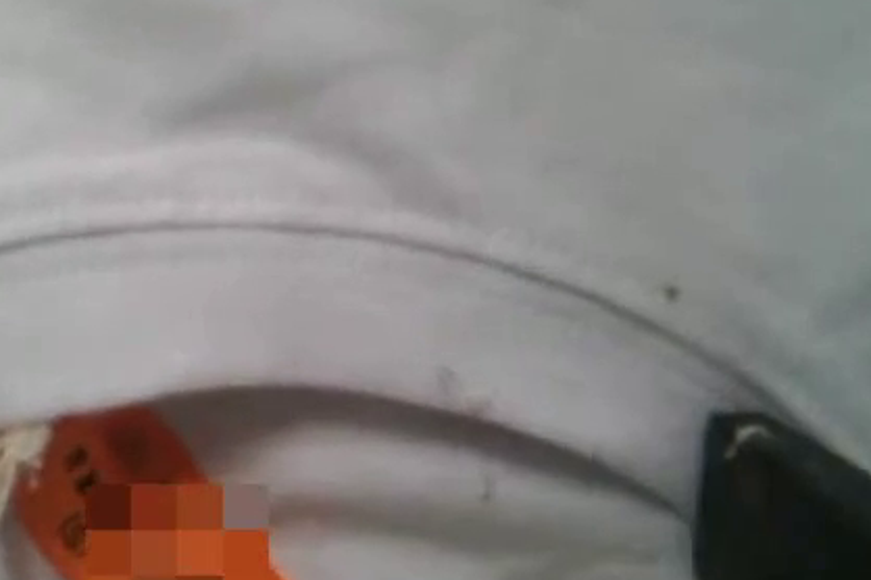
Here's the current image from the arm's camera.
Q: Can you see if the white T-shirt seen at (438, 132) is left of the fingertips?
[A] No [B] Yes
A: [A] No
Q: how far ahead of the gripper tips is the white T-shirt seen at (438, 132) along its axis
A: 6 mm.
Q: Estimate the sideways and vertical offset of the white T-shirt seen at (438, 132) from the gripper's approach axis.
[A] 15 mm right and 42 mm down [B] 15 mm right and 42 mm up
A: [B] 15 mm right and 42 mm up
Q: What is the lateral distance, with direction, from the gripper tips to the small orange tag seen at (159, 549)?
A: 15 mm left.
